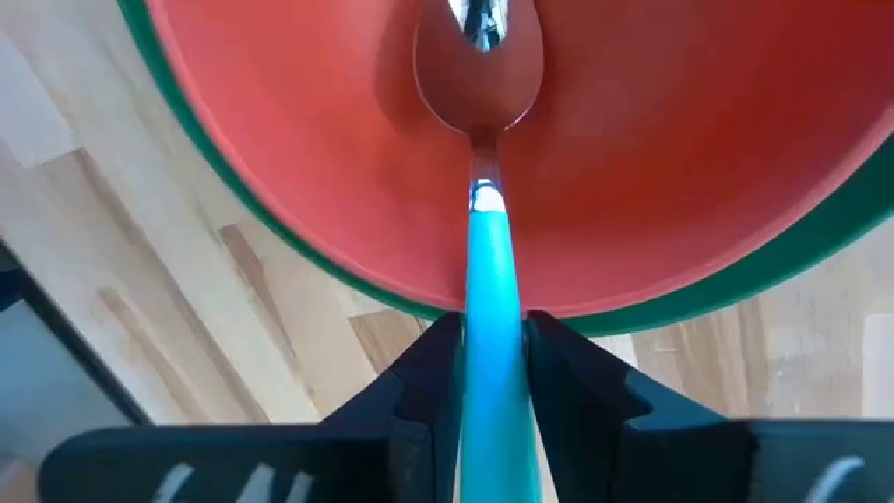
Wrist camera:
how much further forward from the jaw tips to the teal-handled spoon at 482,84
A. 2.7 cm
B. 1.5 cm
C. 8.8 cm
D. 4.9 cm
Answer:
C.
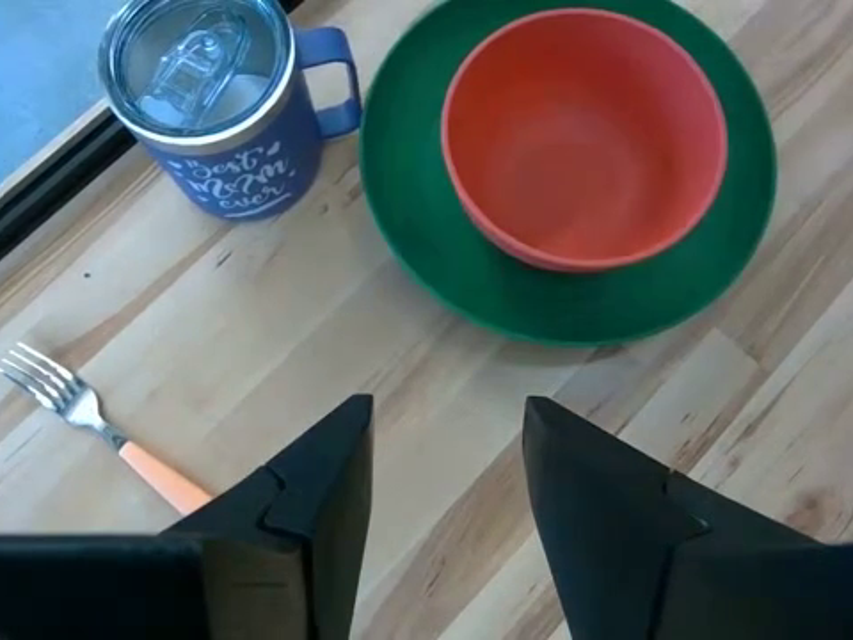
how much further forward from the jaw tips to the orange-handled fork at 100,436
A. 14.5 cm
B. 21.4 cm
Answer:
B.
